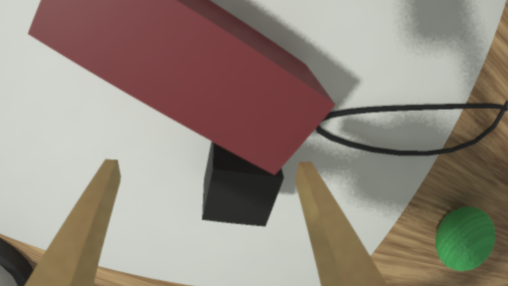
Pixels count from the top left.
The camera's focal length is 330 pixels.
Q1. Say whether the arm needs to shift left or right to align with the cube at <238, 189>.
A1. right

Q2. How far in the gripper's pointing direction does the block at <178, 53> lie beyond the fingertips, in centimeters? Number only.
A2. 1.3

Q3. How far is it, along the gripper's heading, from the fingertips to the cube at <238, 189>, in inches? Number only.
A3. 0.9

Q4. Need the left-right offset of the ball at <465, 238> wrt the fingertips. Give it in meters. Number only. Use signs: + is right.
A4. 0.199

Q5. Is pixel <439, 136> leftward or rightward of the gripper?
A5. right

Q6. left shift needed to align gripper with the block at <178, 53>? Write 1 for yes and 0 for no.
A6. 1

